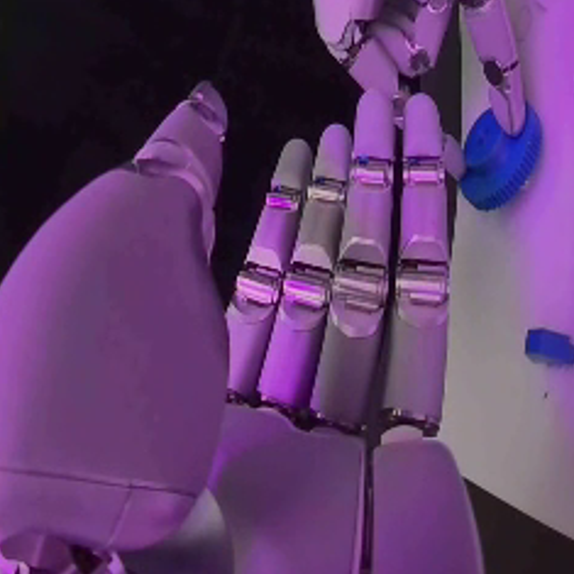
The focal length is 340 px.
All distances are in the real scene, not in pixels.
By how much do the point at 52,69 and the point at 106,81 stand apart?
0.149 m

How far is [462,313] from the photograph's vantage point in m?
0.240

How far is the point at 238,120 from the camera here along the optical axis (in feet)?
1.926

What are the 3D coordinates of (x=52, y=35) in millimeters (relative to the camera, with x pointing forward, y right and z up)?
(534, -527, 465)

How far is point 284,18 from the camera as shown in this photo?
618 mm

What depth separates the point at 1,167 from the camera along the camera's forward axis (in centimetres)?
50.0

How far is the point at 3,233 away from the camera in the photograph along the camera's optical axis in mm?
497

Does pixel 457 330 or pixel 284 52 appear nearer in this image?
pixel 457 330

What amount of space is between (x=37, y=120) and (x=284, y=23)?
569 millimetres

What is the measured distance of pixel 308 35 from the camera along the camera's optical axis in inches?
24.51

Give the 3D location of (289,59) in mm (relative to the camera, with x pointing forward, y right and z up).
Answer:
(612, 21, 363)

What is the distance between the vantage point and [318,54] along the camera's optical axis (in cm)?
62.1

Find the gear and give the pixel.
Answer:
[497, 162]

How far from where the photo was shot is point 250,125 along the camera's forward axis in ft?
1.941

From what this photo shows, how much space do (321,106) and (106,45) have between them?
478 mm

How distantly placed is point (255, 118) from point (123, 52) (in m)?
0.314

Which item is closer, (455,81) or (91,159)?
(455,81)
